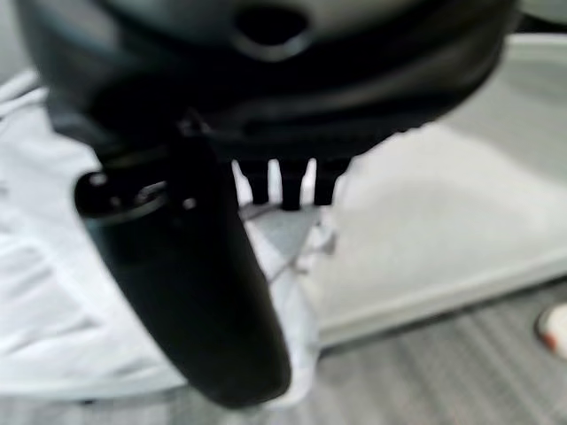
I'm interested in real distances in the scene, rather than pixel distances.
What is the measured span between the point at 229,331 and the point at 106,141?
0.056m

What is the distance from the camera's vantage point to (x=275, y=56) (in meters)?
0.047

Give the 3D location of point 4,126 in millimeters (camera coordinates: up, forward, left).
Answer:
(103, 284, 300)

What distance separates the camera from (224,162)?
2.92 inches

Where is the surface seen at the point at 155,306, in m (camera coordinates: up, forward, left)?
(-0.021, 0.067, 0.032)

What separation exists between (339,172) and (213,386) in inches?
4.24

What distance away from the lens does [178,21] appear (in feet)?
0.139

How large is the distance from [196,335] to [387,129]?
0.234ft

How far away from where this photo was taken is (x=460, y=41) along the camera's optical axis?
4.9 cm

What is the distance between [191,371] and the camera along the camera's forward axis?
79 millimetres

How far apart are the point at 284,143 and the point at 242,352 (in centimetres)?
6.2

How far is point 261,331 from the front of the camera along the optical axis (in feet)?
0.265

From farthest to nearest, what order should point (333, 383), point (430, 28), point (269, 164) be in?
point (333, 383)
point (269, 164)
point (430, 28)

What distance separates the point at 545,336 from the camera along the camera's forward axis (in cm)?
50.9

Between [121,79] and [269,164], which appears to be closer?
[121,79]

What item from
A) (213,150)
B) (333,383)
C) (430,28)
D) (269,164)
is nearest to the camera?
(430,28)

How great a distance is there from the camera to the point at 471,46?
5.0 cm

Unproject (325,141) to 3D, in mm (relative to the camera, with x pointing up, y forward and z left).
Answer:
(20, 65, -11)

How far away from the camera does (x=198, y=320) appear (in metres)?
0.071

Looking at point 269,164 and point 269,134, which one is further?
point 269,164

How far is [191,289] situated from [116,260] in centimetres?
1.8

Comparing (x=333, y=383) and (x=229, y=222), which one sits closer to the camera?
(x=229, y=222)
